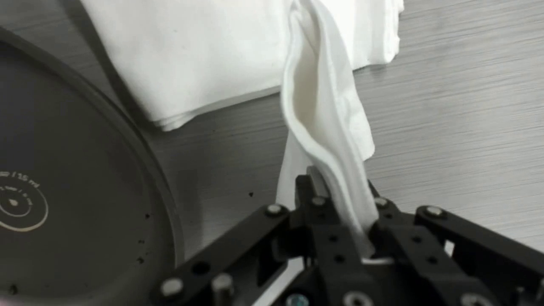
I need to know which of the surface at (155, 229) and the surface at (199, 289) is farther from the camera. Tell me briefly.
The surface at (155, 229), I'd say.

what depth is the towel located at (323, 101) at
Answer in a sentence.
I'd estimate 14.6 cm.

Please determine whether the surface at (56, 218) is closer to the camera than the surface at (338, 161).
No

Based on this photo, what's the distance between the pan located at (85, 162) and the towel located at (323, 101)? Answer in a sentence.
It's about 21.3 cm.

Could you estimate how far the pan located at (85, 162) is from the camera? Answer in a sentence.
I'd estimate 25.8 cm.

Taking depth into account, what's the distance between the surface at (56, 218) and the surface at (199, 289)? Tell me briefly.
approx 26.4 cm

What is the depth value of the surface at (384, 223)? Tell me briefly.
Maybe 11.2 cm.

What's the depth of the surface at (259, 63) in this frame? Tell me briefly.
Approximately 21.8 cm.

